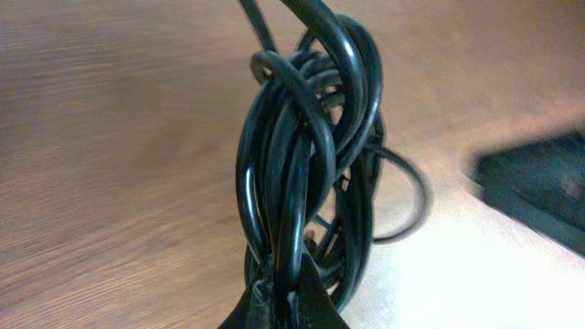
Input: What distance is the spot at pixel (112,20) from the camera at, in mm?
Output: 304mm
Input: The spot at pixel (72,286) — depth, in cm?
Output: 23.8cm
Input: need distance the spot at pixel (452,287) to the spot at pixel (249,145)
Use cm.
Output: 33.3cm
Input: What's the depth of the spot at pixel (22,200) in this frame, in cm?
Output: 24.4cm
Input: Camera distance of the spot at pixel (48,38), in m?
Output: 0.283m
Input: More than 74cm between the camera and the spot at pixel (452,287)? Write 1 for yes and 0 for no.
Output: 0
